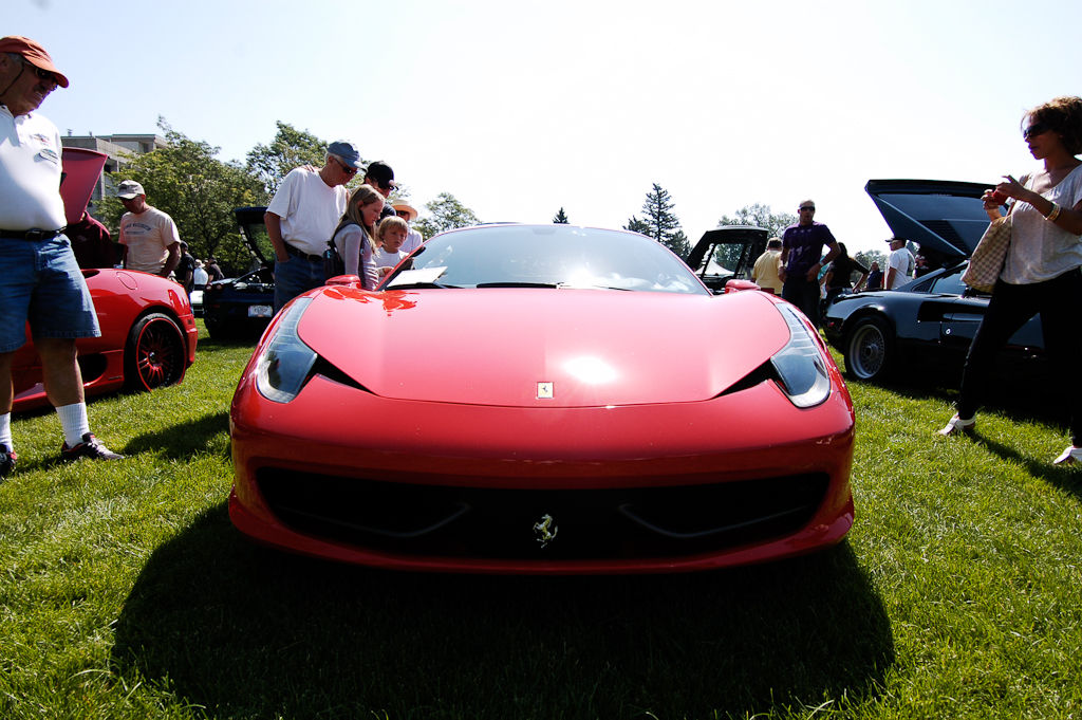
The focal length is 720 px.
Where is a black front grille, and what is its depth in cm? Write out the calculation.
Location: (526, 506)
Edges: (271, 506), (812, 515)
Apparent span = sqrt((812 - 271)^2 + (515 - 506)^2) = 541 px
Real span: about 148.9 cm
Depth = focal length * real span / apparent span = 720 * 148.9 / 541 = 198.2 cm
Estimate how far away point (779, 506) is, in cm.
205.8
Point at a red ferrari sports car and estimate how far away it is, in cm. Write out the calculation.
Location: (541, 414)
Edges: (234, 410), (853, 419)
Apparent span = sqrt((853 - 234)^2 + (419 - 410)^2) = 619 px
Real span: about 176.2 cm
Depth = focal length * real span / apparent span = 720 * 176.2 / 619 = 204.9 cm
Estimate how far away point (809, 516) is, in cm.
207.0
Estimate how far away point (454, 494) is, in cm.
193.5
